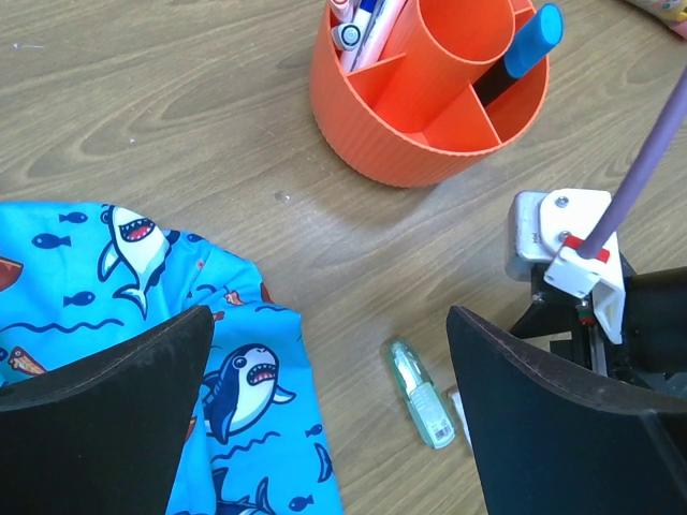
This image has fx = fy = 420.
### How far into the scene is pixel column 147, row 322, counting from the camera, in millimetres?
roughly 237 millimetres

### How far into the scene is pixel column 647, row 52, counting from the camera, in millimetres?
roughly 432 millimetres

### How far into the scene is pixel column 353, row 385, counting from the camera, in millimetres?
roughly 310 millimetres

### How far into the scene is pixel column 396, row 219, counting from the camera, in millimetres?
roughly 335 millimetres

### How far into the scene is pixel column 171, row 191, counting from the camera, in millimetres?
roughly 293 millimetres

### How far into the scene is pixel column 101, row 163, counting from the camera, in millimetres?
roughly 284 millimetres

